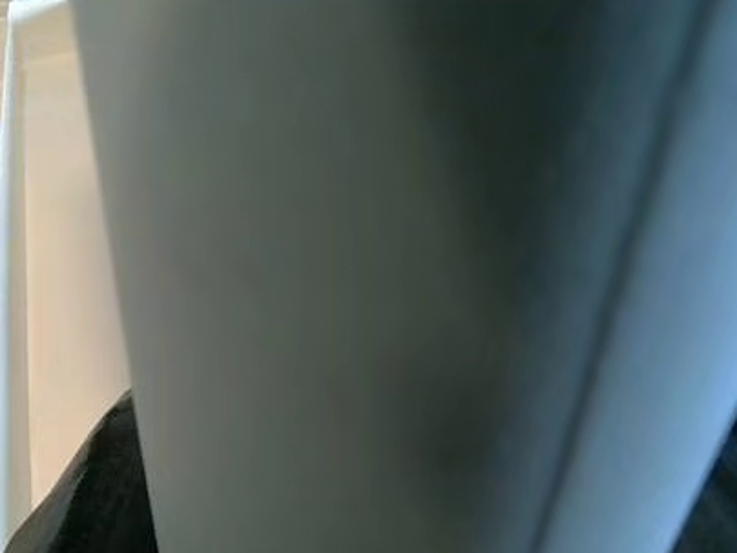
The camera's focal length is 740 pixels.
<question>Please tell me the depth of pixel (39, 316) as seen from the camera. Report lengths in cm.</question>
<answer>17.6 centimetres</answer>
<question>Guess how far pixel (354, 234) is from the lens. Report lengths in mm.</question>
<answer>46 millimetres</answer>
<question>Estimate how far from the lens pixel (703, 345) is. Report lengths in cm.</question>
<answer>5.5 centimetres</answer>
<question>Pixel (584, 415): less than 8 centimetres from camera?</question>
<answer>yes</answer>
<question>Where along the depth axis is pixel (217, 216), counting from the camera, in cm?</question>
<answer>4.7 centimetres</answer>
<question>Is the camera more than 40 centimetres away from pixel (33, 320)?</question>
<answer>no</answer>
